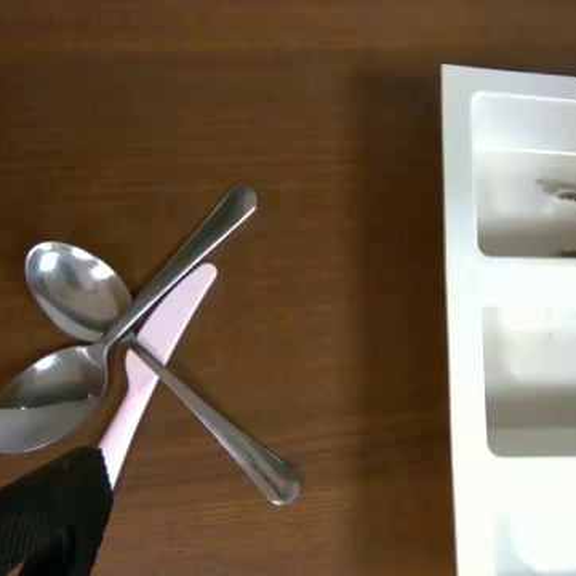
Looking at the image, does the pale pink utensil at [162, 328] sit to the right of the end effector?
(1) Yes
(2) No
2
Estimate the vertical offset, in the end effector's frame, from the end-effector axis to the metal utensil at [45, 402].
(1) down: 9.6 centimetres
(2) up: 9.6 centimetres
1
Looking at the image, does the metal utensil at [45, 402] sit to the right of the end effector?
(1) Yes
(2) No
2
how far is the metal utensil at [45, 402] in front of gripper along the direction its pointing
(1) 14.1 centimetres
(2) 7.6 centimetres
1
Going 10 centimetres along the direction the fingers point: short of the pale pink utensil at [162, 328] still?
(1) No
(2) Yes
2
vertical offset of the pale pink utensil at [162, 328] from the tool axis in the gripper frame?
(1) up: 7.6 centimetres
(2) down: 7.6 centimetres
2
